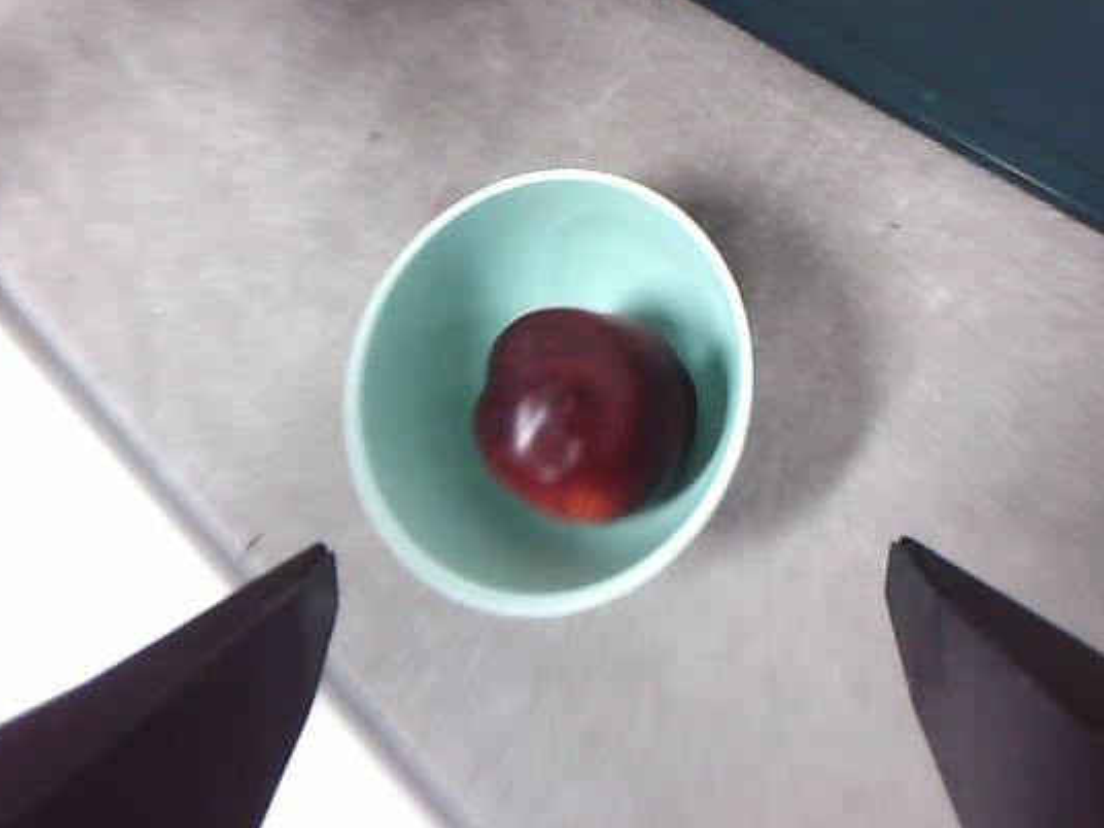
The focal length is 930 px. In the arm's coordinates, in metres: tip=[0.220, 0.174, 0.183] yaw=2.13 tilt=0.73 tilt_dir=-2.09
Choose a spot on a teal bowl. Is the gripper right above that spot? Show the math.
Teal bowl: at (588, 239)
Going straight down, the gripper lands at: (831, 588)
Error right in the image ≈ -0.062 m
Error up in the image ≈ 0.104 m
Image right, in the arm's axes = (cos(yaw), sin(yaw)) = (cos(2.13), sin(2.13)) = (-0.531, 0.848)
Image up, in the arm's axes = (-sin(yaw), cos(yaw)) = (-0.848, -0.531)
Move = error right × image right + error up × image up = -0.062 × (-0.531, 0.848) + 0.104 × (-0.848, -0.531) = (-0.055, -0.108) m
Target = tip + move = (0.220, 0.174) + (-0.055, -0.108) = (0.165, 0.066) m
Distance to move = √((-0.055)² + (-0.108)²) = 0.121 m
Lined up (within 0.02 m)? 0.121 ≥ 0.02, so no
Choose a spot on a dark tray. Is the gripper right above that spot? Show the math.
Dark tray: at (1051, 13)
Going straight down, the gripper lands at: (831, 588)
Error right in the image ≈ 0.074 m
Error up in the image ≈ 0.164 m
Image right, in the arm's axes = (cos(yaw), sin(yaw)) = (cos(2.13), sin(2.13)) = (-0.531, 0.848)
Image up, in the arm's axes = (-sin(yaw), cos(yaw)) = (-0.848, -0.531)
Move = error right × image right + error up × image up = 0.074 × (-0.531, 0.848) + 0.164 × (-0.848, -0.531) = (-0.178, -0.024) m
Target = tip + move = (0.220, 0.174) + (-0.178, -0.024) = (0.042, 0.150) m
Distance to move = √((-0.178)² + (-0.024)²) = 0.180 m
Lined up (within 0.02 m)? 0.180 ≥ 0.02, so no
